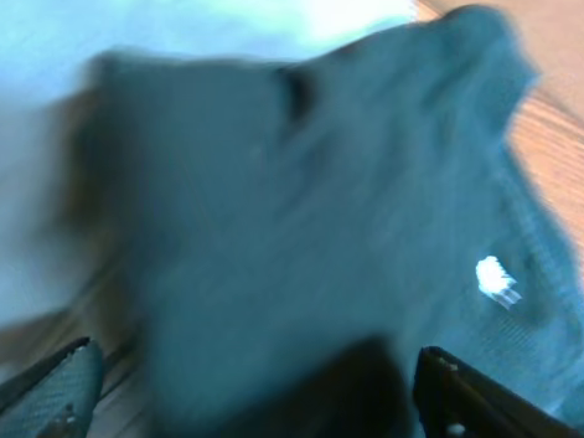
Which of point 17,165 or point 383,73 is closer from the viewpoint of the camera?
point 17,165

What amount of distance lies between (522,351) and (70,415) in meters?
0.131

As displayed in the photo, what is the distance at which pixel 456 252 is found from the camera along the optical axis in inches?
5.06

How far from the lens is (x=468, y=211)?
0.131 metres

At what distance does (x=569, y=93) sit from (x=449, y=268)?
344 mm

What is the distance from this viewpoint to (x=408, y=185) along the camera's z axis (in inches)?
4.86

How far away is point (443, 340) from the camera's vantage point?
12.4cm

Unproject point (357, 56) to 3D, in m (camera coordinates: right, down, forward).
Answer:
(0.021, -0.052, 0.131)

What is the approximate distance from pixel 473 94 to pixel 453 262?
0.055 meters

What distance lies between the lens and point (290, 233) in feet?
0.365

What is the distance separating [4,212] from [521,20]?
1.179ft

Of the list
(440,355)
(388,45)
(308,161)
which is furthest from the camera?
(388,45)

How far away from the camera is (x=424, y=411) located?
9.3 cm

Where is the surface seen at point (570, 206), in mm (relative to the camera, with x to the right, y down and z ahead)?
(257, -12, 389)

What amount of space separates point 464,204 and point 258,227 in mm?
67

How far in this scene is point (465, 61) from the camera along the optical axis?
0.444 ft

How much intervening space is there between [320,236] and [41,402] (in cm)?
7.5

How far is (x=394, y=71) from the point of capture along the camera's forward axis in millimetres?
130

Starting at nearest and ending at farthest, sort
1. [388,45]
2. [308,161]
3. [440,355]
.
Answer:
[440,355] → [308,161] → [388,45]

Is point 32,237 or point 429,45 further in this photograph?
point 429,45

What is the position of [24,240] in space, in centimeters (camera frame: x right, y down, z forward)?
(-7.4, 0.6, 10.5)

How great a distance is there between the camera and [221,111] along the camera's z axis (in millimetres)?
110

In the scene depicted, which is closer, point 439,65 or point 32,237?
point 32,237
